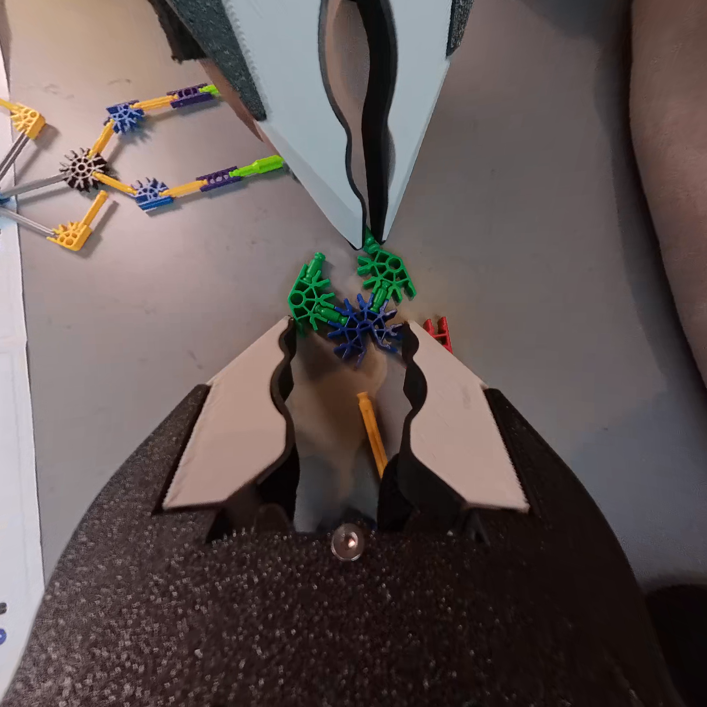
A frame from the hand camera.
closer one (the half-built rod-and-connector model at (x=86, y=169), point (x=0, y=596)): point (x=0, y=596)
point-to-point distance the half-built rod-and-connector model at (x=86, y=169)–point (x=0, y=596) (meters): 0.206
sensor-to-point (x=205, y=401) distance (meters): 0.087
